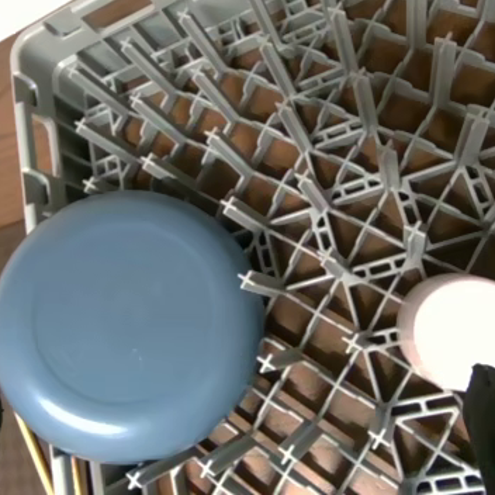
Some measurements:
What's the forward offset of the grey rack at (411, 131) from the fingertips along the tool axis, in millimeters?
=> Close to 290 mm.
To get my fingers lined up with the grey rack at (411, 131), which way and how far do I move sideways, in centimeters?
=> Roughly 14 cm right for the grey rack at (411, 131).
